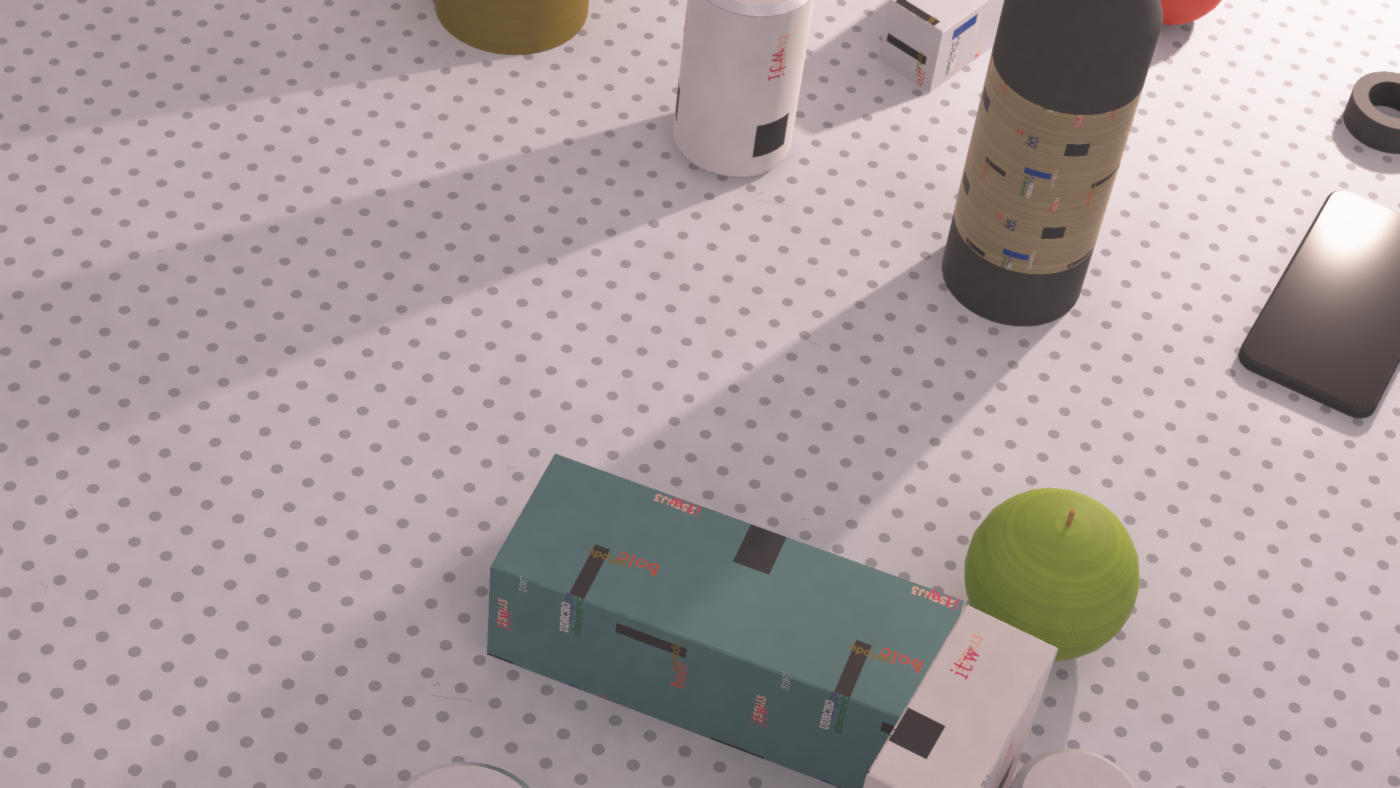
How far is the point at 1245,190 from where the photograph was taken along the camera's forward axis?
4.357 ft

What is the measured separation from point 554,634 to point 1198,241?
0.464 meters

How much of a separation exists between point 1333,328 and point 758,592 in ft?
1.316

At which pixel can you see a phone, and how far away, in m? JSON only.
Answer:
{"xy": [1335, 310], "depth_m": 1.260}

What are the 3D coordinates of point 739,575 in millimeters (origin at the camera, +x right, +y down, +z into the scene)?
(17, 80, 1033)

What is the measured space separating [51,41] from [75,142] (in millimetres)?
85

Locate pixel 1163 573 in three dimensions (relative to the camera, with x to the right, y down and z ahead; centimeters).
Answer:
(22.5, 8.7, 114.2)

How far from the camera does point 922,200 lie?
51.15 inches

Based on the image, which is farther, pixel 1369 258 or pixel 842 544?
pixel 1369 258

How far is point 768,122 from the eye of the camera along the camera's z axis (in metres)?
1.267

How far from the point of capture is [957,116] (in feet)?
4.421

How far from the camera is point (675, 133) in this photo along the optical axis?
4.272 feet

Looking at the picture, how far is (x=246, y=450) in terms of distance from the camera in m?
1.142

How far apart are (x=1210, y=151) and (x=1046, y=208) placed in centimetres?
21.3

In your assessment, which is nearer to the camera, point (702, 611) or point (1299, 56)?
point (702, 611)

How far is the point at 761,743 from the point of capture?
1043 millimetres

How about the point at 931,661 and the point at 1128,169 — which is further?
the point at 1128,169

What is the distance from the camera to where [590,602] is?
101.7cm
